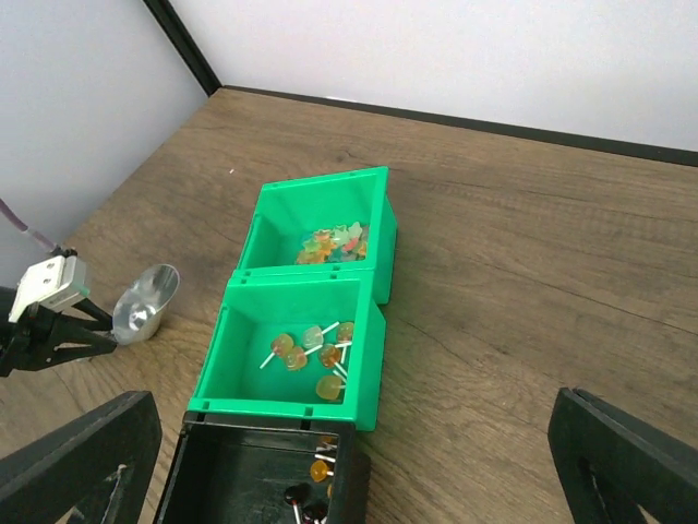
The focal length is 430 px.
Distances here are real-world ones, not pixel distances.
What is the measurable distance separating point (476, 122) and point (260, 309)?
354 mm

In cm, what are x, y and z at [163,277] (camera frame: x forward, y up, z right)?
(47.9, -1.8, -20.8)

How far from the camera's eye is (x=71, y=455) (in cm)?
6.7

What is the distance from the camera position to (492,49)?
0.455 meters

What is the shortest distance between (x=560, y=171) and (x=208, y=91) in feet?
2.311

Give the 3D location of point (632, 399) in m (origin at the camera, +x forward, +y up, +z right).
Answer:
(0.305, -0.099, 0.207)

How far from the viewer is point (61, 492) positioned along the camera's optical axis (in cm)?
6.5

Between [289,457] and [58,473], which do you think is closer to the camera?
[58,473]

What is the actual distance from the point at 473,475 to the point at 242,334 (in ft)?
0.817

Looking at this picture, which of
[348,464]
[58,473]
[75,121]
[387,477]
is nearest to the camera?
[58,473]

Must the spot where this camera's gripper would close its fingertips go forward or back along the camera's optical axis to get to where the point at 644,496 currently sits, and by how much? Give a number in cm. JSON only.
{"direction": "back", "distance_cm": 2.9}

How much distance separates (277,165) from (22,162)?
421mm

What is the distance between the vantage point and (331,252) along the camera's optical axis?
47.1cm

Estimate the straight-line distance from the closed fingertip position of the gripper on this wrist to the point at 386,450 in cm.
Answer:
27.6

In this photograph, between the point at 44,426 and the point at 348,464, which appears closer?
the point at 348,464

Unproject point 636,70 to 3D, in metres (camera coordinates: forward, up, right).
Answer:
(0.388, 0.176, 0.267)

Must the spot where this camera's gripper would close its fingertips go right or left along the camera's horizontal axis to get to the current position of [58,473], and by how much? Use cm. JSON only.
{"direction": "left", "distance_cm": 4.6}

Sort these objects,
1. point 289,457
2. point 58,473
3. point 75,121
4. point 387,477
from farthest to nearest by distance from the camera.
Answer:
1. point 75,121
2. point 289,457
3. point 387,477
4. point 58,473

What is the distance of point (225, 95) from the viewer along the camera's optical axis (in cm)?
78.9

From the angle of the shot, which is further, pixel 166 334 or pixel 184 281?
pixel 184 281

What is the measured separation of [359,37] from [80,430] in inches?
22.78

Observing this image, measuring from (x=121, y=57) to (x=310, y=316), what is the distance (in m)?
0.625

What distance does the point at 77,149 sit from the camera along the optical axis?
0.723 meters

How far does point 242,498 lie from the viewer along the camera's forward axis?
359 millimetres

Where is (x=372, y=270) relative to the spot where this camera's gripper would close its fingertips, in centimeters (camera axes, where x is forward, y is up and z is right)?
(25.4, 2.8, 1.9)

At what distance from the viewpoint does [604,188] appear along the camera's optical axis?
410mm

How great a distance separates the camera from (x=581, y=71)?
41.8cm
